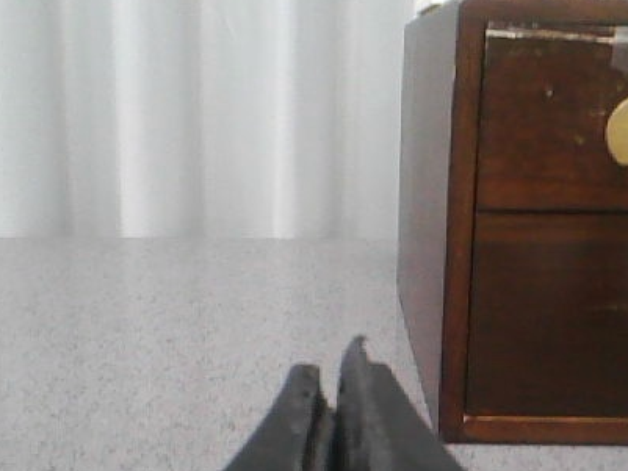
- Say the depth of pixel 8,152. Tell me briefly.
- About 80.8 centimeters.
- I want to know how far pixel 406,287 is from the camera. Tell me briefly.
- About 53.9 centimeters.
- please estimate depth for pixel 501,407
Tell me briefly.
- About 37.2 centimeters from the camera.
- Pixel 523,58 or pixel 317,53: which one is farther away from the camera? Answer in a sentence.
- The more distant is pixel 317,53.
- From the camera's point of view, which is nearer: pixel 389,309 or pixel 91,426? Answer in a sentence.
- Pixel 91,426 sits closer.
